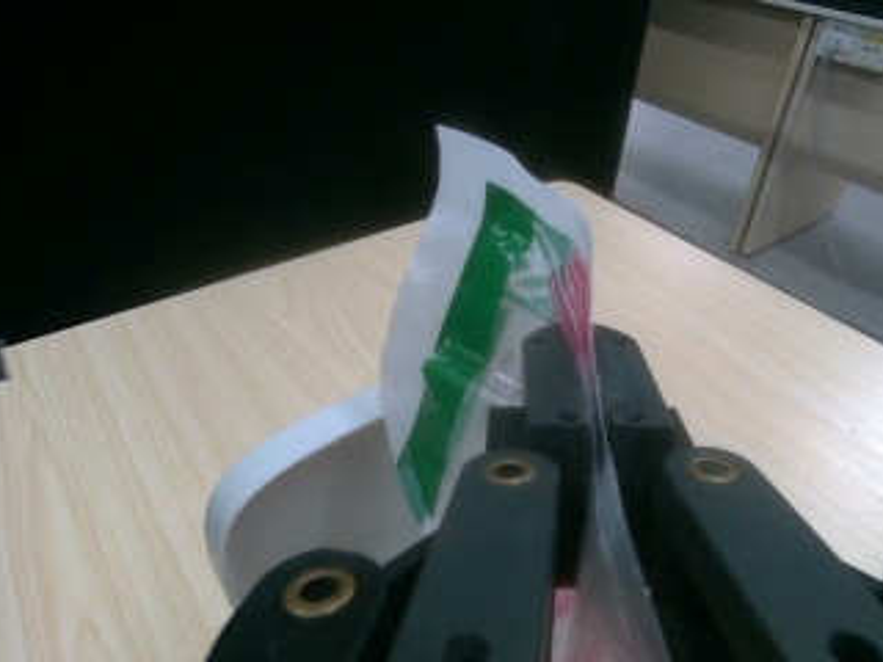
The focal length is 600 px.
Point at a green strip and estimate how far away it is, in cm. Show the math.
Location: (464, 351)
Edge pixels: (437, 344), (487, 362)
Span in the image = √((487 - 437)² + (362 - 344)²) = 53 px
Physical span ≈ 1.1 cm
Distance = focal length · physical span / span in the image = 600 · 1.1 / 53 = 12.5 cm
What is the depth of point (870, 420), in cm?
41.1
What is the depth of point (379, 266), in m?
0.50
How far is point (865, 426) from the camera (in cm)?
40.6
